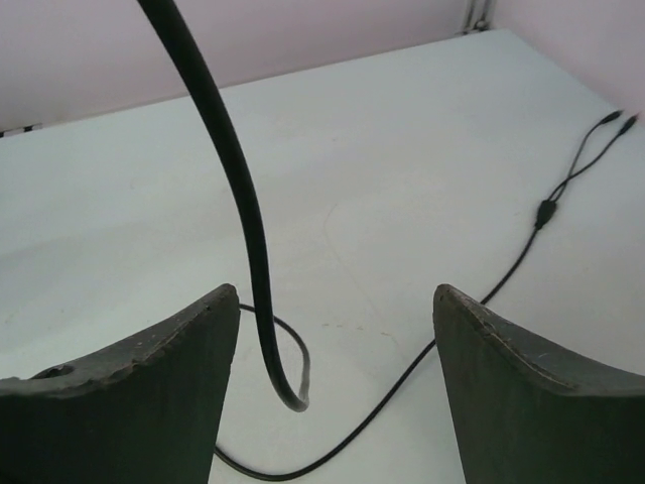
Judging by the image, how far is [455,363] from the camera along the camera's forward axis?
11.9 cm

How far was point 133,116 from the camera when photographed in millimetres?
495

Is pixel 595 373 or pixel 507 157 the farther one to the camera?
pixel 507 157

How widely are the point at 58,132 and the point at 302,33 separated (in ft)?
1.085

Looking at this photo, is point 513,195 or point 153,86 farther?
point 153,86

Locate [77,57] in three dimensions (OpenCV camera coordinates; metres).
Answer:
(-0.288, -0.216, 0.514)

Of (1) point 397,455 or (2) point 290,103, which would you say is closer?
(1) point 397,455

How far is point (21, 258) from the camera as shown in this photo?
372 millimetres

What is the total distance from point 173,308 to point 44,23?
0.372m

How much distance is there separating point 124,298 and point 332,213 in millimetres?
189

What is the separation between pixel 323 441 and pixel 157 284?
0.180m

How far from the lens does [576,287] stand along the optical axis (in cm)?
35.0

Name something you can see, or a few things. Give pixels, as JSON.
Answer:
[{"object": "hanging cable", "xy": [249, 201]}]

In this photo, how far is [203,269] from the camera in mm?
364

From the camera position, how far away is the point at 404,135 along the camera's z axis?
47.2 cm

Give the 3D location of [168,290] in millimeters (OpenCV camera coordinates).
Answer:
(-123, 39, 351)

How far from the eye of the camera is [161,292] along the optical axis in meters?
0.350

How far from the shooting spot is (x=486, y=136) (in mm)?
472
